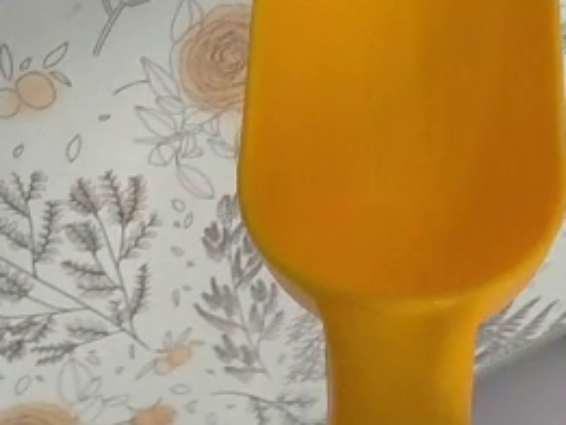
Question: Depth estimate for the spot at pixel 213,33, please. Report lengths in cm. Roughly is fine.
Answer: About 30 cm.

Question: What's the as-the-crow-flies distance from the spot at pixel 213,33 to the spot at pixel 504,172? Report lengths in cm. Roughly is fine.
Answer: About 18 cm.

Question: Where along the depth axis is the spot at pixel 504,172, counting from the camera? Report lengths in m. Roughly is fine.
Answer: About 0.14 m.

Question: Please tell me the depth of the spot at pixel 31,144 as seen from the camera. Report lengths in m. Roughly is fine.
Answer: About 0.30 m.

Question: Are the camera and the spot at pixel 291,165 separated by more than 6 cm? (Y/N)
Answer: Y.

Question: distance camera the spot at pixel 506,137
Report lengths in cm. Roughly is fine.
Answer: About 14 cm.

